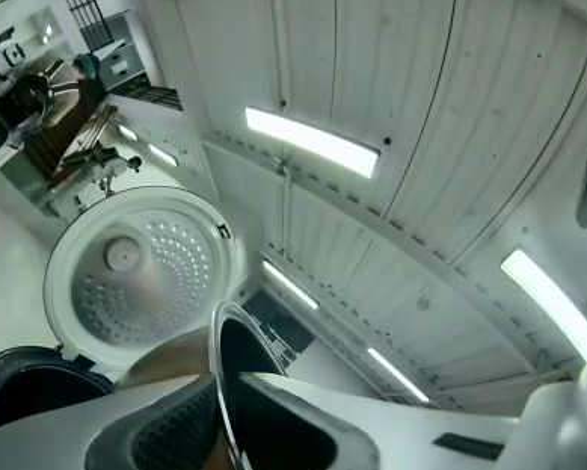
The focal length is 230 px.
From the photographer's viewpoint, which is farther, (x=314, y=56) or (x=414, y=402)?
(x=414, y=402)

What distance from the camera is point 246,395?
86 millimetres

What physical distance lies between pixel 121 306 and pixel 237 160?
3.27m

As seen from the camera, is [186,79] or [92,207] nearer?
[92,207]

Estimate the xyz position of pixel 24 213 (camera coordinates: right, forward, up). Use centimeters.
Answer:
(-321.2, 156.8, 39.3)

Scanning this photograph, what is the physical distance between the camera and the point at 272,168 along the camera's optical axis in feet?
8.81

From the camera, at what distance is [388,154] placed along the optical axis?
1.83 meters

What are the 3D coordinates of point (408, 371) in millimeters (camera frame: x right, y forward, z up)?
(1936, 3274, -2055)

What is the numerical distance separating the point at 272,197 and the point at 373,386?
4216mm

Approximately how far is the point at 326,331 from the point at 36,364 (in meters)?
5.01

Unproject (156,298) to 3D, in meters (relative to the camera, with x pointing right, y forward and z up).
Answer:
(-0.181, 0.259, -0.085)

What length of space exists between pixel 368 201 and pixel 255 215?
85.06 inches

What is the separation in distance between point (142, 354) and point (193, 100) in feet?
10.98

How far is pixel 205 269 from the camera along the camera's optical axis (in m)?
0.32

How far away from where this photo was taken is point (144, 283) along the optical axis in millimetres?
239

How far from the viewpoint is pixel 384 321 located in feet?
10.68

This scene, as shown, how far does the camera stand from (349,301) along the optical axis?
3631mm

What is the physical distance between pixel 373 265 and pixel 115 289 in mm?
2801

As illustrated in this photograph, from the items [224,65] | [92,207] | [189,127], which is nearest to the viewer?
[92,207]

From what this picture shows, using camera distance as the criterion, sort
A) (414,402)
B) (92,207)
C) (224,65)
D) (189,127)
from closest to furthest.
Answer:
1. (92,207)
2. (224,65)
3. (189,127)
4. (414,402)

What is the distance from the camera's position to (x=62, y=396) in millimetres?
132

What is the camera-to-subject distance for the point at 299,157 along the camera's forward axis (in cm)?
249.2

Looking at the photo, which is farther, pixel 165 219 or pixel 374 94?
pixel 374 94
